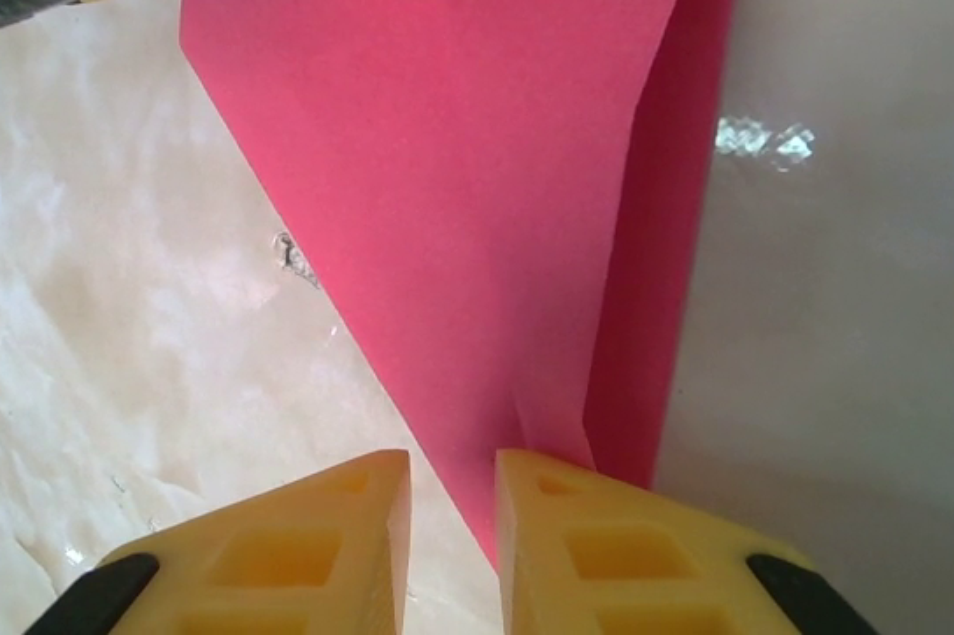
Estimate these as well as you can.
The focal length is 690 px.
From the fingertips, how would one move along the gripper's axes to arrive at the paper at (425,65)? Round it. Write numbers in words.
Answer:
Left by zero centimetres; up by five centimetres; forward by three centimetres
